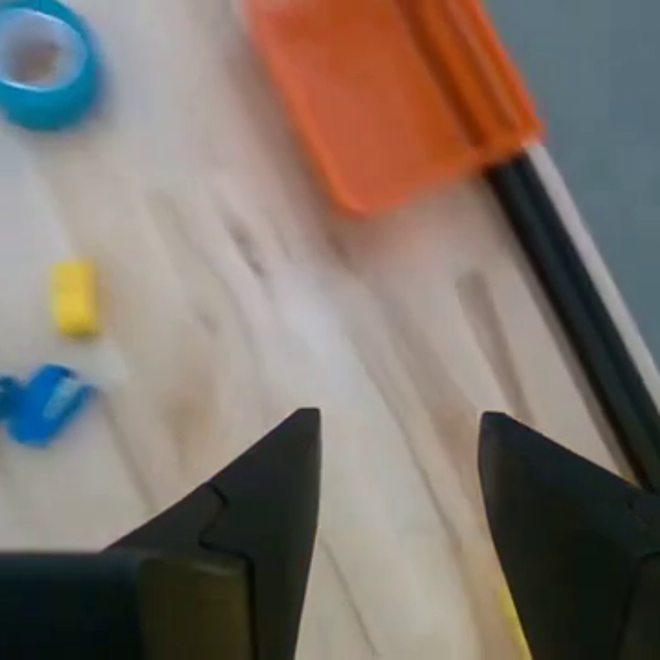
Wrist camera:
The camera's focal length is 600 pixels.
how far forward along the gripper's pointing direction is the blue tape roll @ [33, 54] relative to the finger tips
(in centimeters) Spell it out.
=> Twenty-five centimetres
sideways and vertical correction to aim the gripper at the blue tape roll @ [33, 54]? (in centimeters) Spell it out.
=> Eighteen centimetres left, eight centimetres up
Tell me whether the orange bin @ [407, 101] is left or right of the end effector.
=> Right
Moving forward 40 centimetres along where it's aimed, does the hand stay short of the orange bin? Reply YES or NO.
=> NO
